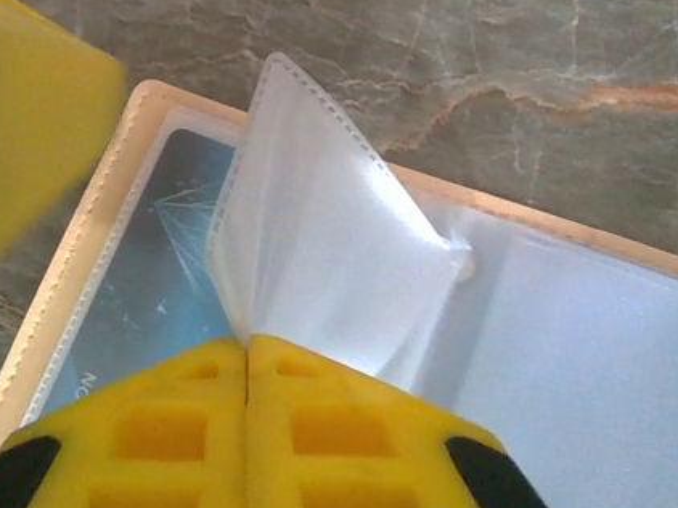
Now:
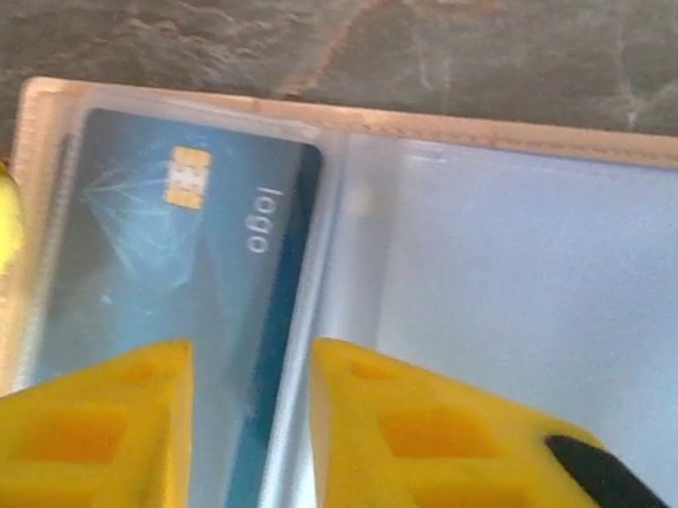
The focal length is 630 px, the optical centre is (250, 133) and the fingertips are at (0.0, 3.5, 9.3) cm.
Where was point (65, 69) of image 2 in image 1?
[162, 78]
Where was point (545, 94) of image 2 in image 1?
[617, 196]
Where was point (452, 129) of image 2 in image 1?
[551, 225]
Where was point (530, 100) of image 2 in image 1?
[605, 199]
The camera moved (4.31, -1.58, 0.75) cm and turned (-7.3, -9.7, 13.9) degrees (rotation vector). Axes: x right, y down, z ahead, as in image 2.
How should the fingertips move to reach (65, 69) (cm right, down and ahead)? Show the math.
Match in image 1: (162, 78)
Lens distortion: small
Without the rotation = (162, 78) rotated by (7.3, 9.7, -13.9) degrees = (247, 8)
Disparity in x = 247 - 65 = 182 px
Pixels from centre = 247 - 250 = -3 px
Depth = (focal length * move right - pixels from centre * move ahead) / disparity = (630 * 4.31 - (-3) * 0.75) / 182 = (2715.3 - (-2.25)) / 182 = 2717.55 / 182 = 14.9 cm
Right of the camera = (x - centre x) * depth / focal length = (65 - 250) * 14.9 / 630 = -4.4 cm
Down from the camera = (y - centre y) * depth / focal length = (69 - 133) * 14.9 / 630 = -1.5 cm
Offset = (right, down, depth) - fingertips = (-4.4, -1.5, 14.9) - (0.0, 3.5, 9.3) = (-4.4, -5.0, 5.6) cm
Would the fingertips close on that exact spot? no
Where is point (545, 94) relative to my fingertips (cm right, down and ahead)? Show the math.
Match in image 1: (617, 196)
Lens distortion: small
Without the rotation = (617, 196) rotated by (7.3, 9.7, -13.9) degrees = (774, 3)
Disparity in x = 774 - 545 = 229 px
Pixels from centre = 774 - 250 = 524 px
Depth = (focal length * move right - pixels from centre * move ahead) / disparity = (630 * 4.31 - 524 * 0.75) / 229 = (2715.3 - 393) / 229 = 2322.3 / 229 = 10.1 cm
Right of the camera = (x - centre x) * depth / focal length = (545 - 250) * 10.1 / 630 = 4.7 cm
Down from the camera = (y - centre y) * depth / focal length = (94 - 133) * 10.1 / 630 = -0.6 cm
Offset = (right, down, depth) - fingertips = (4.7, -0.6, 10.1) - (0.0, 3.5, 9.3) = (4.7, -4.1, 0.8) cm
Would the fingertips close on that exact spot? no
